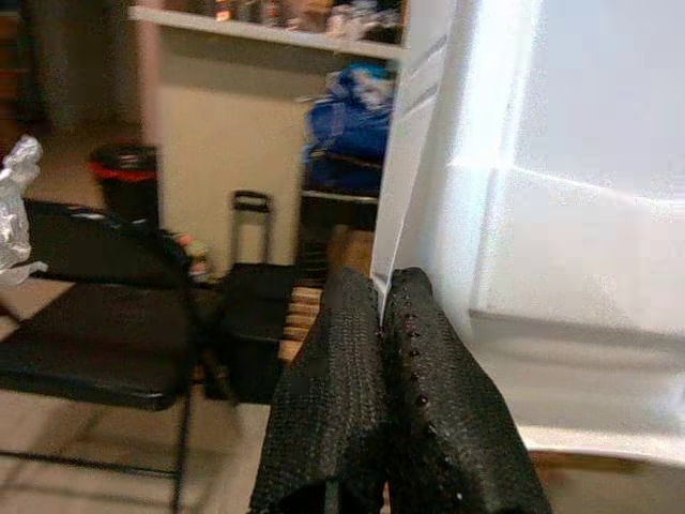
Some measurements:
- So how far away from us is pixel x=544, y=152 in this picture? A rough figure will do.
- around 96mm
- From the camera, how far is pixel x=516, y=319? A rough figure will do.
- around 96mm
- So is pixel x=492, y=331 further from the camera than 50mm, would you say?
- yep
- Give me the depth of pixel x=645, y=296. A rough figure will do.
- around 98mm
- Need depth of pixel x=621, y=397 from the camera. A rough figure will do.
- around 114mm
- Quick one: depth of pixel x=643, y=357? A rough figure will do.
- around 105mm
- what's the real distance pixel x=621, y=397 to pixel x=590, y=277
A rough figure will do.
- around 42mm
